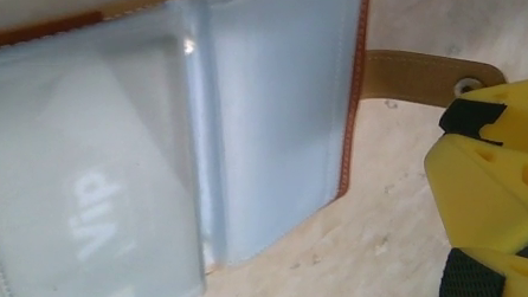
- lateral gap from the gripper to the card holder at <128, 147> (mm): 22 left
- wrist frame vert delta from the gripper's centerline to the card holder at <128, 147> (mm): 9 up
